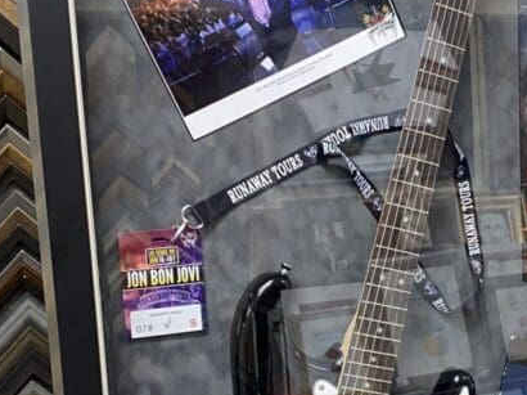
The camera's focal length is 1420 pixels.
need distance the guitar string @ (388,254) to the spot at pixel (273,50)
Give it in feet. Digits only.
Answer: 0.8
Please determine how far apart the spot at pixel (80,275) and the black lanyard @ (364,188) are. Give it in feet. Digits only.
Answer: 1.0
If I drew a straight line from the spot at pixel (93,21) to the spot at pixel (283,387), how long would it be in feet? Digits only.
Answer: 1.4
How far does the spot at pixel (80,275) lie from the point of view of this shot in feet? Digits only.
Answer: 4.4
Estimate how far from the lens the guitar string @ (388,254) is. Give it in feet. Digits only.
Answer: 4.9
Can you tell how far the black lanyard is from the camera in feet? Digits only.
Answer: 4.9
